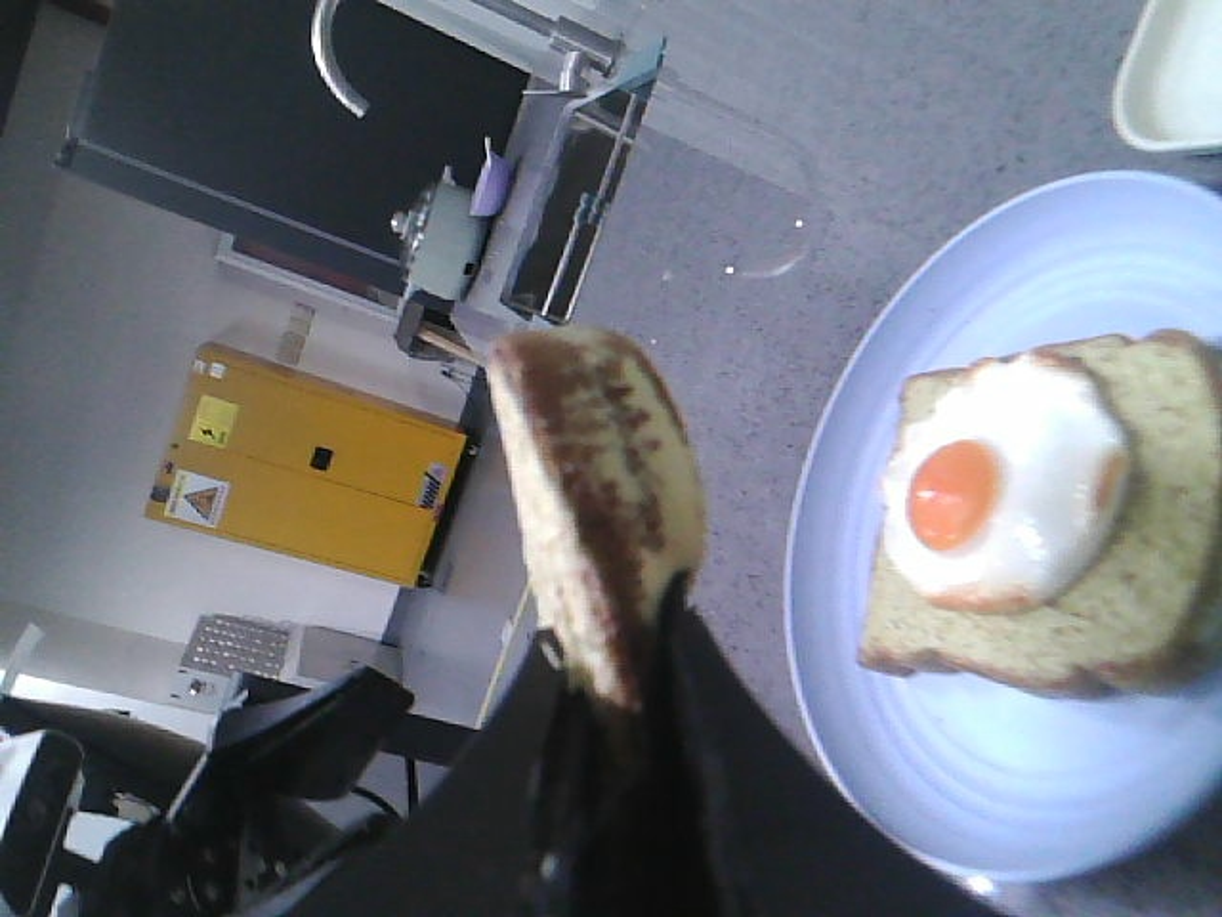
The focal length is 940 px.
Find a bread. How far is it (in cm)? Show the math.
Location: (608, 495)
Endpoints: (521, 532), (701, 495)
Size in the image = √((701 − 521)² + (532 − 495)²) = 184 px
Actual size ≈ 2.2 cm
Depth = focal length × actual size / size in the image = 940 × 2.2 / 184 = 11.2 cm
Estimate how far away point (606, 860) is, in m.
0.090
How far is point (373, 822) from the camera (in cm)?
30.9
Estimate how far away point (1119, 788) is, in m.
0.257
